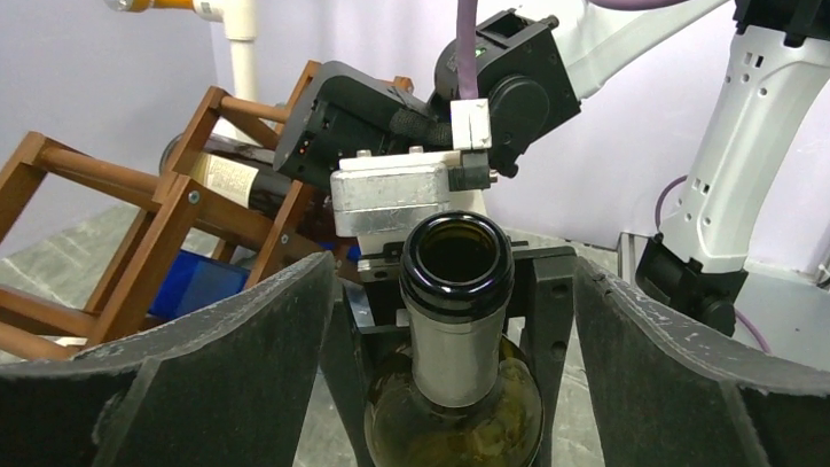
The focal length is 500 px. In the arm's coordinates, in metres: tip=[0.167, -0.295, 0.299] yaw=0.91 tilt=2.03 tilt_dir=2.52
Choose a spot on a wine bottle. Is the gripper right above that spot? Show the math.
Wine bottle: at (452, 418)
Where the gripper would land: (439, 445)
Error right in the image ≈ 0.004 m
Error up in the image ≈ 0.007 m
Image right, in the arm's axes = (cos(yaw), sin(yaw)) = (cos(0.91), sin(0.91)) = (0.614, 0.790)
Image up, in the arm's axes = (-sin(yaw), cos(yaw)) = (-0.790, 0.614)
Move = error right × image right + error up × image up = 0.004 × (0.614, 0.790) + 0.007 × (-0.790, 0.614) = (-0.003, 0.007) m
Target = tip + move = (0.167, -0.295) + (-0.003, 0.007) = (0.164, -0.288) m
Distance to move = √((-0.003)² + 0.007²) = 0.008 m
Lined up (within 0.02 m)? 0.008 < 0.02, so yes
